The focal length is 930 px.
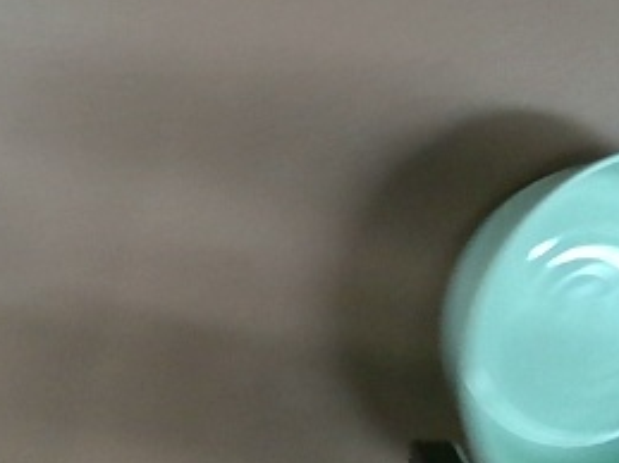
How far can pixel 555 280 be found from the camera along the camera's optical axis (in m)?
0.31

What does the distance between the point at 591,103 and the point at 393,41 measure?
0.07 meters

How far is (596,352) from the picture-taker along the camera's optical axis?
1.038ft

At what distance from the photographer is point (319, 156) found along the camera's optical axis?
0.940ft

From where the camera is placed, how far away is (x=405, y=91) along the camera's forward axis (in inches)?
11.40

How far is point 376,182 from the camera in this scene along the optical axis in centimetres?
29.2

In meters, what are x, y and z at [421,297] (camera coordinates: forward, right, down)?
(0.302, 0.035, 0.020)

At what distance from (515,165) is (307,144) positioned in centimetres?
6.8

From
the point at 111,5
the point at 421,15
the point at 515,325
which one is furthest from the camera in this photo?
the point at 515,325

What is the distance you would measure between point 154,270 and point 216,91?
0.06 meters

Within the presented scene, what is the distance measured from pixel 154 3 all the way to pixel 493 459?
0.17 m

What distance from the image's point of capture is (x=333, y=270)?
11.55 inches

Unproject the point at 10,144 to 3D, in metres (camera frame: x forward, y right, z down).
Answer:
(0.265, -0.088, -0.026)

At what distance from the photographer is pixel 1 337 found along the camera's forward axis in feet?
0.90

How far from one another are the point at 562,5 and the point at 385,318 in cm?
11.3

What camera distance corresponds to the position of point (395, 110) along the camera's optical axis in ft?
0.95

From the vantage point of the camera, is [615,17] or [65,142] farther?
[615,17]

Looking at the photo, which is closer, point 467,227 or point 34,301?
point 34,301

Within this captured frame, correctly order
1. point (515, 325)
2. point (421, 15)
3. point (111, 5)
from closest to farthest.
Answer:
point (111, 5)
point (421, 15)
point (515, 325)

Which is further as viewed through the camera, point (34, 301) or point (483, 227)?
point (483, 227)

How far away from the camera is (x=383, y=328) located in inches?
11.82

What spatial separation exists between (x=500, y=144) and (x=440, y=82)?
0.03m

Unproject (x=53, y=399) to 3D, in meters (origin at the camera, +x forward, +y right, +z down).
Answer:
(0.280, -0.078, 0.051)
